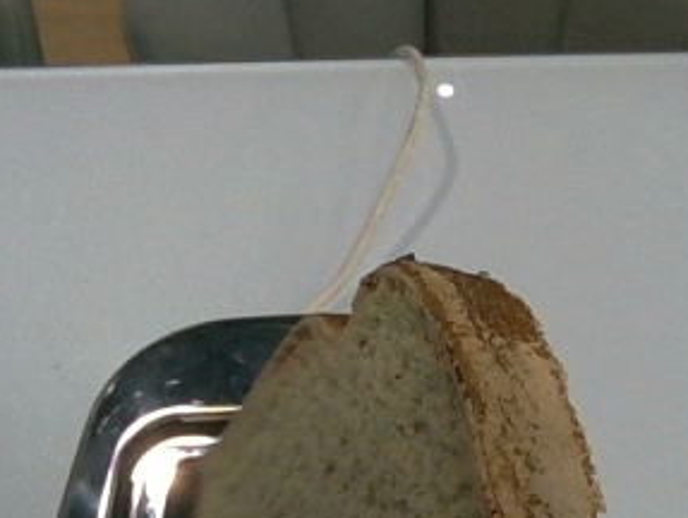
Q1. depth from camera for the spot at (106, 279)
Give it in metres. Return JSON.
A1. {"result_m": 0.575}

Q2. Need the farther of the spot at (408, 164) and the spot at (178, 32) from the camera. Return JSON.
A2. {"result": "spot at (178, 32)"}

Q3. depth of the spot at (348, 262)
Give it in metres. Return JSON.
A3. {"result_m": 0.569}

